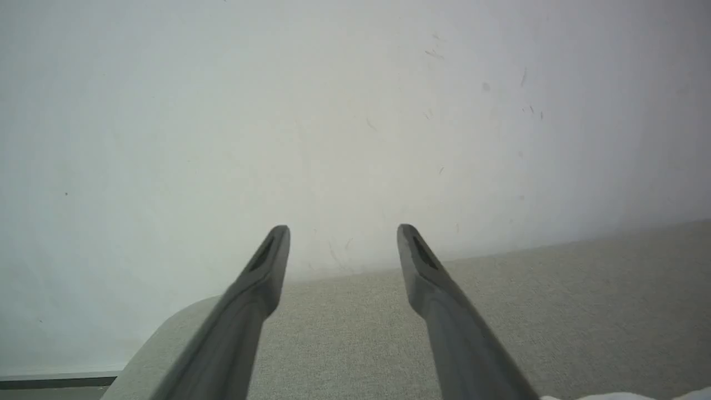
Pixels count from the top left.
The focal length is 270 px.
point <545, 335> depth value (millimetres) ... 271
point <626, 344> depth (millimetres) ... 240
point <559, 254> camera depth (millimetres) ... 393
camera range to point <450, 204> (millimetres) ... 546
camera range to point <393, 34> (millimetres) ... 425
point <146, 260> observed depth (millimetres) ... 603
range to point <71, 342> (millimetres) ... 719
